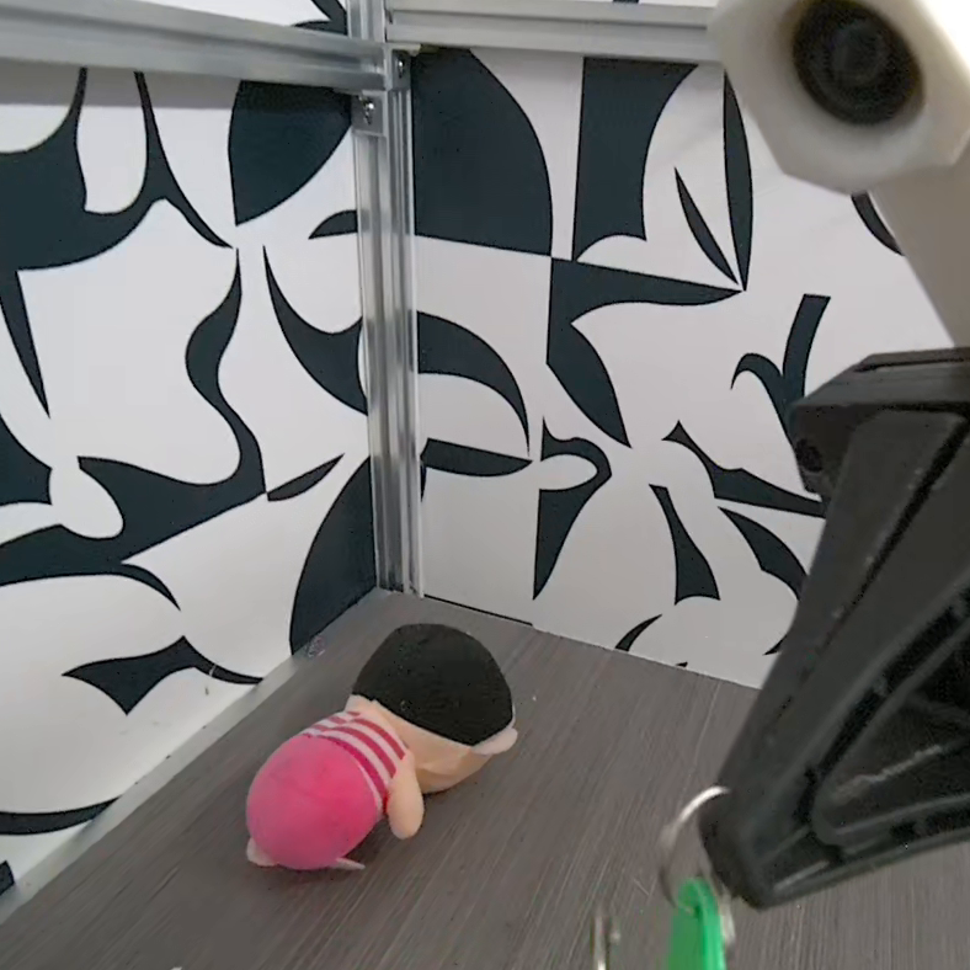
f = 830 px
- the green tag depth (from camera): 12.0 centimetres.
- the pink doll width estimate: 8.0 centimetres.
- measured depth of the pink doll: 52.9 centimetres.
